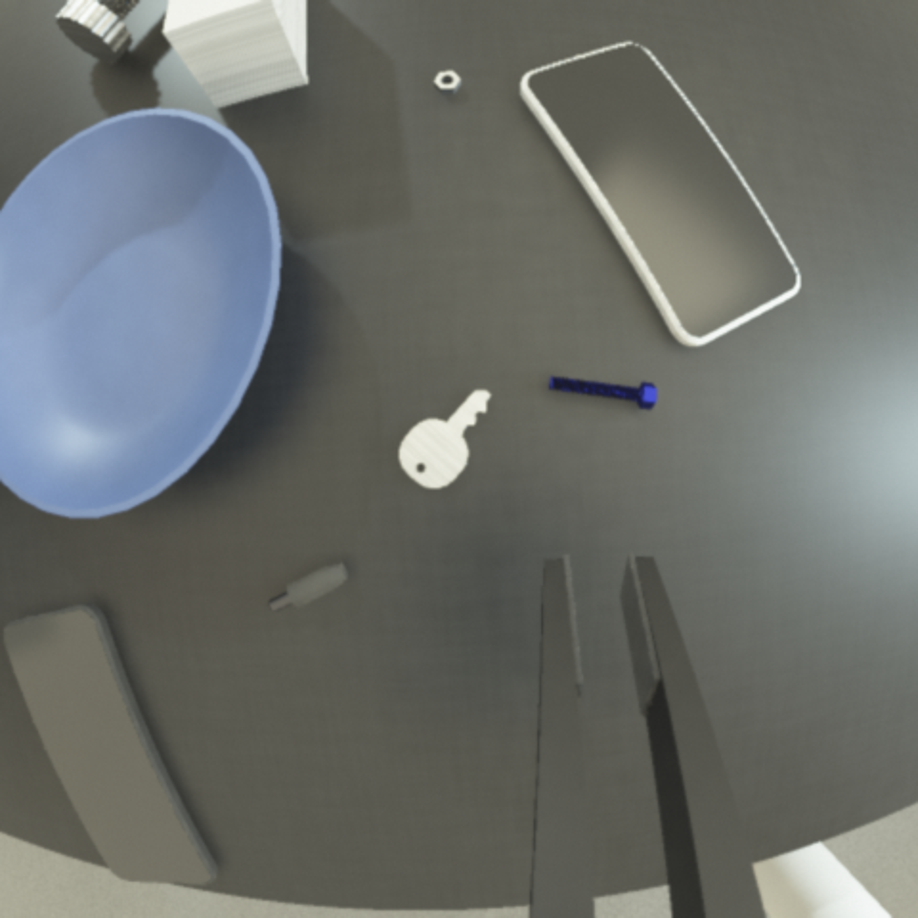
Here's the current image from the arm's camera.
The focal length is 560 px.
Measure the sideways offset of the key from the jaws. I need it in cm.
Left: 4.5 centimetres
To center the gripper on the plug at (x=310, y=588), go left or right?
Left
What direction, left or right, puts the gripper in line with the phone at (x=104, y=746)?
Left
If I'm looking through this camera, how far away is the phone at (x=104, y=746) in cm?
~20.0 centimetres
